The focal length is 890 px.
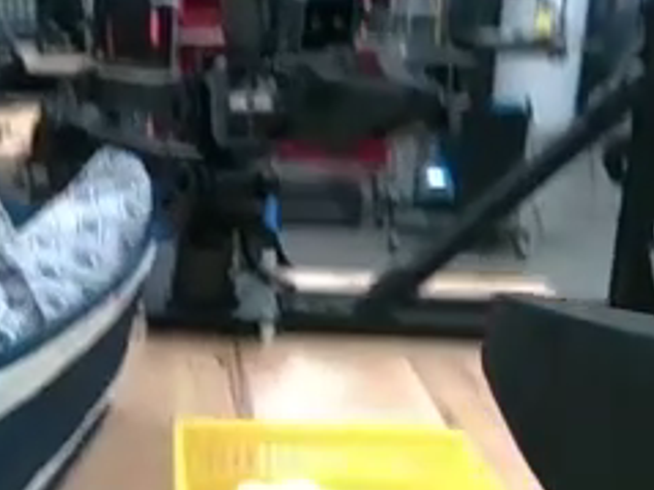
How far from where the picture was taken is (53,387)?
43.3cm

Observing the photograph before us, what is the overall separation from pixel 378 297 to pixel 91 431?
303 millimetres

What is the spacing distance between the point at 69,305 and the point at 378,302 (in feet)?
1.254

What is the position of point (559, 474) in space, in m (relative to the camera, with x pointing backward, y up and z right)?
(-0.104, -0.024, 0.024)

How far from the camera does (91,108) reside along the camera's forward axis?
32.92 inches

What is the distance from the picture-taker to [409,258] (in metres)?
0.781

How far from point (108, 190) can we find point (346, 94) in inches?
6.41

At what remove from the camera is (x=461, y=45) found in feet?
13.079

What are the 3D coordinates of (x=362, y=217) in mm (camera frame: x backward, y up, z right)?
(-3909, 122, 130)

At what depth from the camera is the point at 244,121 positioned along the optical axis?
0.583 metres

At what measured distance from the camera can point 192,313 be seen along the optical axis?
752mm

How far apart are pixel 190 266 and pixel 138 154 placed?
0.112 meters

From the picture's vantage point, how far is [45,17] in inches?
153.29

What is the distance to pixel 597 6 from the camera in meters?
4.087

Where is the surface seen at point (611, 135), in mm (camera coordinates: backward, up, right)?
(-851, 99, 245)

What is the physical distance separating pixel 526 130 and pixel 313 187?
907 millimetres

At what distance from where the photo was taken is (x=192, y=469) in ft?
1.528
